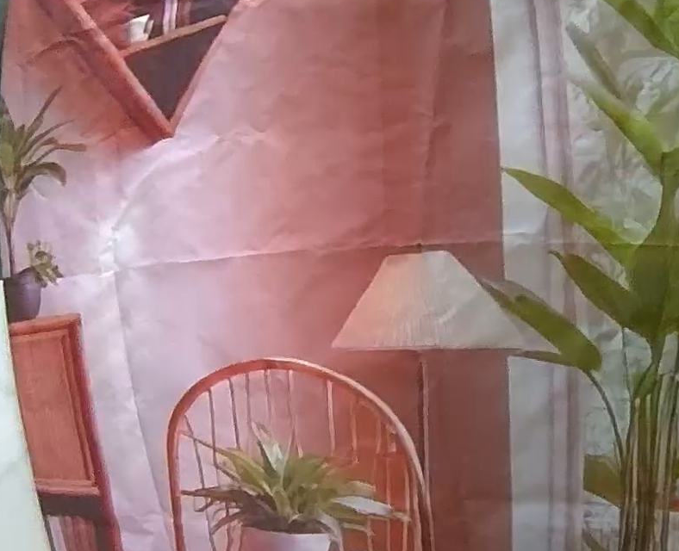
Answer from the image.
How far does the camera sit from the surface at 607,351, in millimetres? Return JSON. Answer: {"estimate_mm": 717}
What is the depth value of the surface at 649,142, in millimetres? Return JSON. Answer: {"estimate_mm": 691}
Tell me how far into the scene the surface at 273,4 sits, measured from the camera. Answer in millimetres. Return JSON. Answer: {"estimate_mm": 850}
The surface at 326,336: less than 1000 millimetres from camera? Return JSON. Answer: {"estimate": true}
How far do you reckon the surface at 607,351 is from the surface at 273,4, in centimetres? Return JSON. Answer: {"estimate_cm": 64.3}
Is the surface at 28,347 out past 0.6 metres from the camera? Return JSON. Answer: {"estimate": true}
